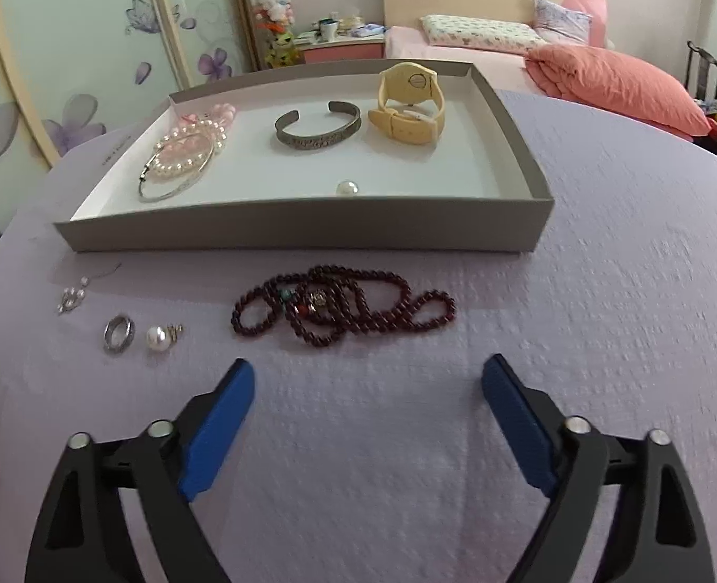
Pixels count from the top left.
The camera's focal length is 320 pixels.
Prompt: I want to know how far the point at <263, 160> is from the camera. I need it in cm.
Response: The depth is 21.2 cm.

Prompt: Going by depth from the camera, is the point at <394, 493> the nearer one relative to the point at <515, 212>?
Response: Yes

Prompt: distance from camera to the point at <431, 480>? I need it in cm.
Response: Its depth is about 9.8 cm.

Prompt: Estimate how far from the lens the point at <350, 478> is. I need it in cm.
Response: Close to 10.2 cm.

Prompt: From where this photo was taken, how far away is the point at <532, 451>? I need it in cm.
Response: Maybe 7.0 cm.

